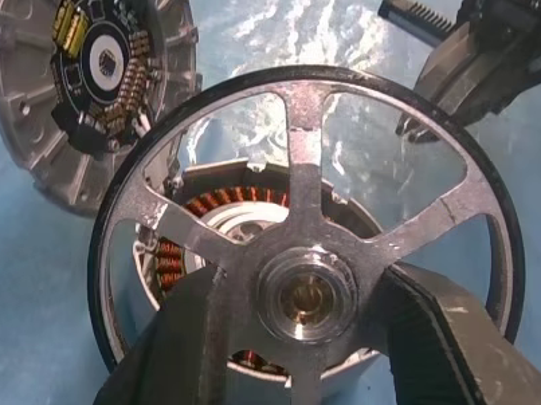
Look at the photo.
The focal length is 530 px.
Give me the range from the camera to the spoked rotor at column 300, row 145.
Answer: 9.6 cm
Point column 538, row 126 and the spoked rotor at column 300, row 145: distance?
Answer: 34.0 cm
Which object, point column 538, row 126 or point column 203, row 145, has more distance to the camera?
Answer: Point column 538, row 126
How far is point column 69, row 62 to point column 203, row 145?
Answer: 11.9 cm
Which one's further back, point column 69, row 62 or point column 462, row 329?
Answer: Point column 69, row 62
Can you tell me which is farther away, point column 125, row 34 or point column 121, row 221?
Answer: Point column 125, row 34
